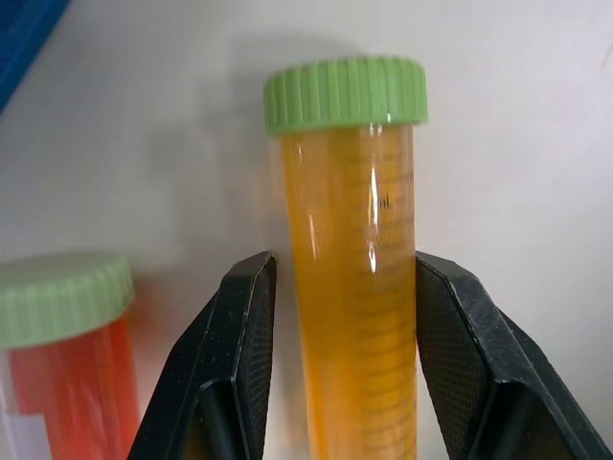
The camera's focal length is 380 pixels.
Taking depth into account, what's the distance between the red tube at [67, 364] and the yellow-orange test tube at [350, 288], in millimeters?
70 mm
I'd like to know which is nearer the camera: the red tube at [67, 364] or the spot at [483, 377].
the spot at [483, 377]
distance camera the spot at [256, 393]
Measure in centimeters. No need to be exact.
7 cm
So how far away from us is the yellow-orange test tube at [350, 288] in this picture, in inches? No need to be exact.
3 in
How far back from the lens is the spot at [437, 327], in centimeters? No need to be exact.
8 cm
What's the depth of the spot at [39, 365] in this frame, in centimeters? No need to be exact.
9 cm
